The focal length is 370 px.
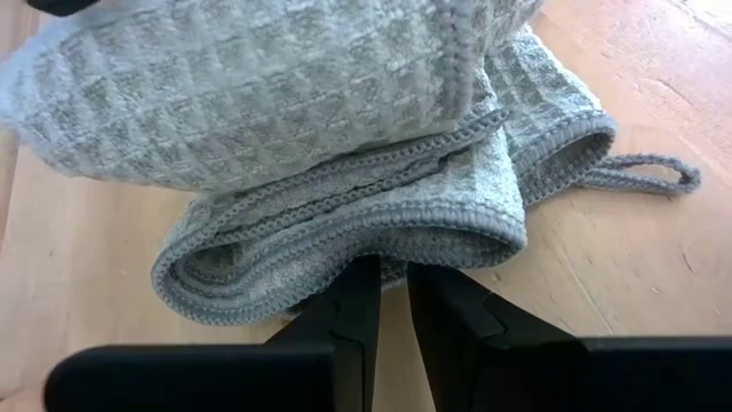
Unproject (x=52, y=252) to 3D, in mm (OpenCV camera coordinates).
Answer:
(-142, 22, 168)

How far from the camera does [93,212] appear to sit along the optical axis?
0.171 m

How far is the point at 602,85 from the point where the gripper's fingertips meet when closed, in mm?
90

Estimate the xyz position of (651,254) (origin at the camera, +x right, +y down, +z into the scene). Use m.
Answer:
(0.076, 0.013, 0.097)

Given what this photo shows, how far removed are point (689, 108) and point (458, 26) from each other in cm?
9.2

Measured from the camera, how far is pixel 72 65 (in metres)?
0.066

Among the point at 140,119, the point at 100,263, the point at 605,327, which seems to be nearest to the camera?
the point at 140,119

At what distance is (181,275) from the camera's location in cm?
9.8

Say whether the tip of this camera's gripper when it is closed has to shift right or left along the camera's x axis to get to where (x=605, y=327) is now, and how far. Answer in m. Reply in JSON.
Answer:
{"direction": "right", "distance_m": 0.051}

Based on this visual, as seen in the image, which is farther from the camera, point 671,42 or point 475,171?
point 671,42

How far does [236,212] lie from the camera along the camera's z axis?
9.0cm

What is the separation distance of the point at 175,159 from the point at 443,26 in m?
0.056

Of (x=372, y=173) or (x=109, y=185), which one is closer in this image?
(x=372, y=173)

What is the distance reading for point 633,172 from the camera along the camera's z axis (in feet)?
0.349

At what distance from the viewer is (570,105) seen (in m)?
0.090

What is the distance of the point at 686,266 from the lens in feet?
0.309

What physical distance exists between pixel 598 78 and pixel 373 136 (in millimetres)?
93

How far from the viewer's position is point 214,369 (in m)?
0.035

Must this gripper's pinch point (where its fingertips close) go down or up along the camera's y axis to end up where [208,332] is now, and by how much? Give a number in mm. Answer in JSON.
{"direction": "down", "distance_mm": 25}

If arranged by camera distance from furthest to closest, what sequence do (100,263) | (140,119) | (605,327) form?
1. (100,263)
2. (605,327)
3. (140,119)

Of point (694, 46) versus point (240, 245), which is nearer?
point (240, 245)

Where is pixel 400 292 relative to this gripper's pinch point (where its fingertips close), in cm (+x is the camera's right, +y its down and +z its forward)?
(0.1, 0.8, 0.4)

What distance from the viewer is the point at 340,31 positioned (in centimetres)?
6.4

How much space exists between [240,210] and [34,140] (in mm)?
40

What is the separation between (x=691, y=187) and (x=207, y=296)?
134 mm

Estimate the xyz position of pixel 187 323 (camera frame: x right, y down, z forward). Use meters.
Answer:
(-0.062, 0.042, 0.131)

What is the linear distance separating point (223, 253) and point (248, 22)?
2.33 inches
